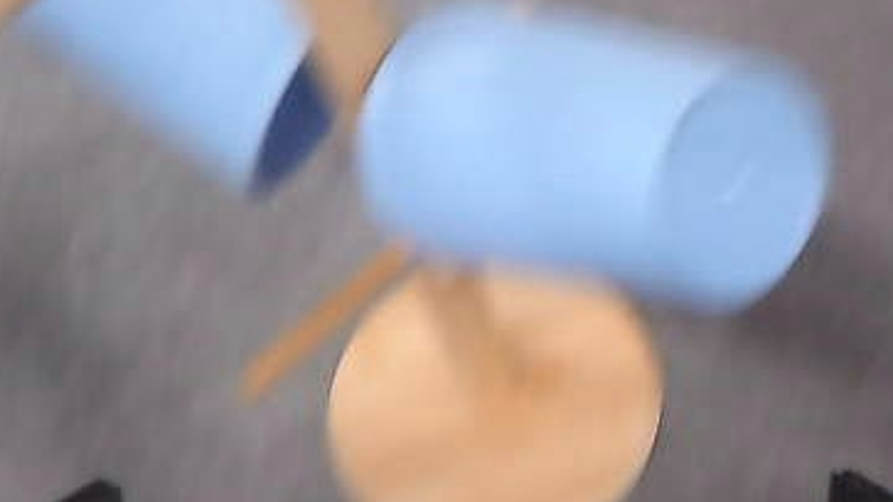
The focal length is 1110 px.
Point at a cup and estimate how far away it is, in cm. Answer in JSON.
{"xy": [567, 141], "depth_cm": 26.3}
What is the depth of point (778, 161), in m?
0.256
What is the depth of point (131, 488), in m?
0.508
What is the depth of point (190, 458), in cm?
51.2
